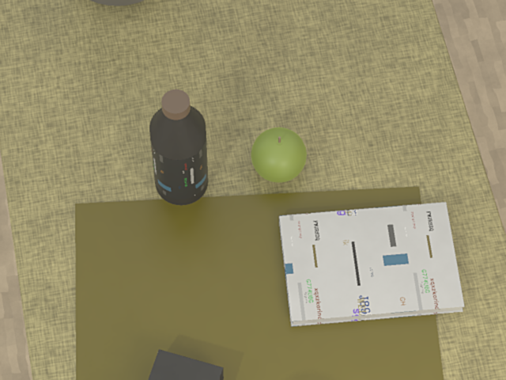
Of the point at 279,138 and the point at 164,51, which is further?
the point at 164,51

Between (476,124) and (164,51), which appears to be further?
(476,124)

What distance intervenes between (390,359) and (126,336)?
290mm

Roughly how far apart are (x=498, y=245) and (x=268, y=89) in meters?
0.33

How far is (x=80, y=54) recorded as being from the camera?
1.83 meters

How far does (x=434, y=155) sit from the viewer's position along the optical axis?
176.3 cm

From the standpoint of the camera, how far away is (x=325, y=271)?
1.67 metres

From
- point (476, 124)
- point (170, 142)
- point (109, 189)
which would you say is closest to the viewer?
point (170, 142)

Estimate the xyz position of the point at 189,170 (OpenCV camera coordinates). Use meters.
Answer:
(-0.070, -0.021, 1.660)

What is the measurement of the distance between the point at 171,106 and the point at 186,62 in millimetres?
247

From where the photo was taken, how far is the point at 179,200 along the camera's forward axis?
67.62 inches

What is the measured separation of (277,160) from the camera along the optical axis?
1698mm

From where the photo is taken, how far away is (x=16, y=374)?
7.910 ft

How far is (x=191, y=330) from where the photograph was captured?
65.11 inches

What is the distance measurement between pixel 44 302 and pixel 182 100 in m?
0.28

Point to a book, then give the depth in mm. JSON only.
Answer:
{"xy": [370, 264], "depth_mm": 1678}

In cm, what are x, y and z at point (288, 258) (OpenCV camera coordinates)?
(3.9, 7.6, 168.1)

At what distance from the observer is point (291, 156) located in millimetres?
1700
